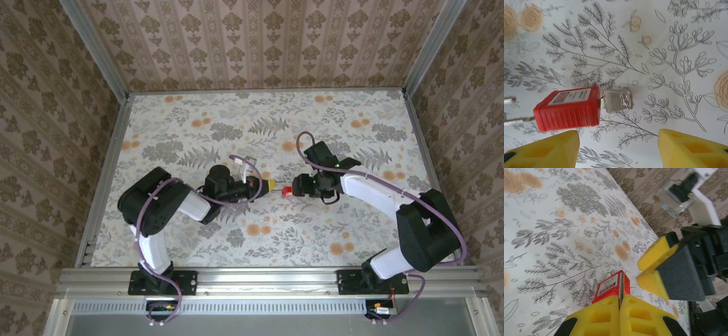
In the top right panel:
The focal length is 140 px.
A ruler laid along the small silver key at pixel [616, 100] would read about 0.031 metres.
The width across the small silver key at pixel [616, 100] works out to 0.022 metres.
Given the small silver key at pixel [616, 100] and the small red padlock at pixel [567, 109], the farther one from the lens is the small silver key.
